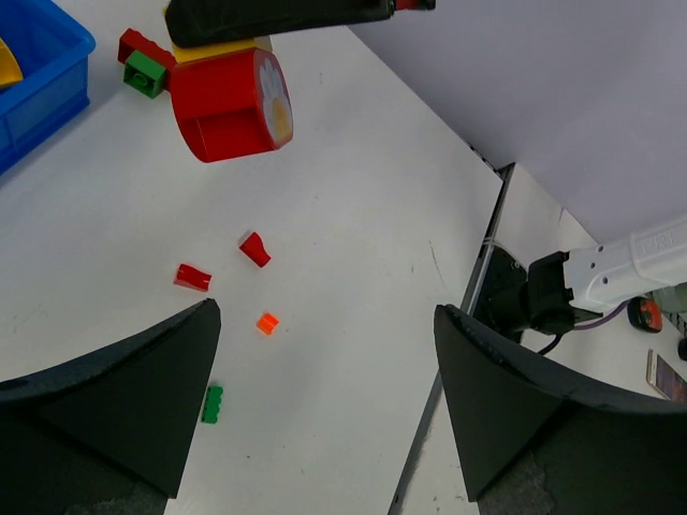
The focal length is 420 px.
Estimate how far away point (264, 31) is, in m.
0.15
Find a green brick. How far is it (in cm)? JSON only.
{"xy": [144, 74], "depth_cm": 41.2}
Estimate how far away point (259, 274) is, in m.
0.44
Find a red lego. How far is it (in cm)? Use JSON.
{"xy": [253, 249], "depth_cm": 42.9}
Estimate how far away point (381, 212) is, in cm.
55.1
